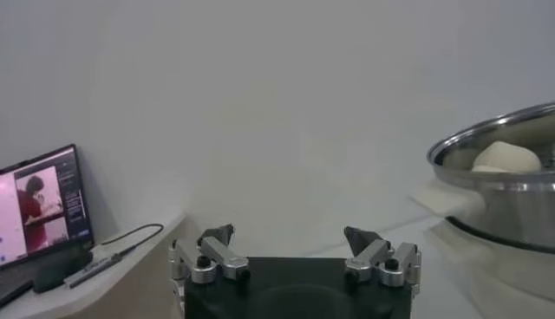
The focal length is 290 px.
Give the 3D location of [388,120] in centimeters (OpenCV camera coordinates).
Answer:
(24.7, -9.2, 64.4)

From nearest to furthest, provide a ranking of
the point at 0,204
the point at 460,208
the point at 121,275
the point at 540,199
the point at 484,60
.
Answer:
1. the point at 540,199
2. the point at 460,208
3. the point at 121,275
4. the point at 484,60
5. the point at 0,204

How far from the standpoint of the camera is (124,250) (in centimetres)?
51.8

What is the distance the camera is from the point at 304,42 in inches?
25.16

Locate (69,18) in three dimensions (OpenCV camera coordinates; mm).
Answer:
(-505, -342, 682)

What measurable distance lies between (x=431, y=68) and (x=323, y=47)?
9.51 inches

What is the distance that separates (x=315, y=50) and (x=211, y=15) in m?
0.252

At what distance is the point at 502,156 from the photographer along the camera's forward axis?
15.17 inches

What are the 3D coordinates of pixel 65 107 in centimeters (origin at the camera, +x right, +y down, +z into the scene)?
(-53.3, -13.4, 70.5)

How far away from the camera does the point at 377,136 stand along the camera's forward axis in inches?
25.62

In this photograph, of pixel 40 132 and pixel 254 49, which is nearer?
pixel 254 49

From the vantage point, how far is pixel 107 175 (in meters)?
0.714

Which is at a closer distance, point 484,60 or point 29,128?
point 484,60

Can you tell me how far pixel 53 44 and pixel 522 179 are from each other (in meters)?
0.935

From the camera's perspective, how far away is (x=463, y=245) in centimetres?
32.0

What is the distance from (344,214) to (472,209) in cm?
40.1

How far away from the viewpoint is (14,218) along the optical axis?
0.702 metres

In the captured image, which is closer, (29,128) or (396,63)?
(396,63)

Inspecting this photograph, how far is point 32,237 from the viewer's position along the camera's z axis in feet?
2.265

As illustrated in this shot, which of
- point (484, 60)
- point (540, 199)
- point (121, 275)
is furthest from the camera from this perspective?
point (484, 60)

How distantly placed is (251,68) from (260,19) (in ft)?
0.363

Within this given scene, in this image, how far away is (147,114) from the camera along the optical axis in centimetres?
68.8

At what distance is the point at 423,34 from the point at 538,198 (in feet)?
1.613
